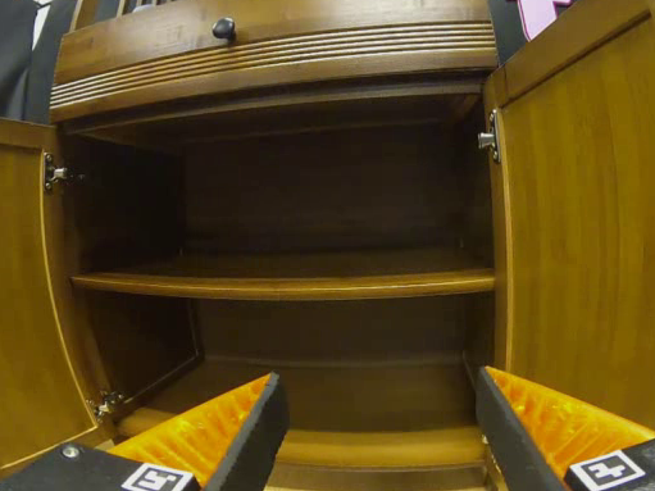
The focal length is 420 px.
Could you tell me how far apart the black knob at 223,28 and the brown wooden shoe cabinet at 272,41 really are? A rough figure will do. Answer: approx. 6 cm
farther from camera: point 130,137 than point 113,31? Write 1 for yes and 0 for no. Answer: 1
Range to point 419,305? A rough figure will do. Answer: approx. 86 cm
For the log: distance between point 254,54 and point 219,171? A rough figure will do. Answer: approx. 50 cm
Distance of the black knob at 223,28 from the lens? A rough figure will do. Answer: approx. 37 cm
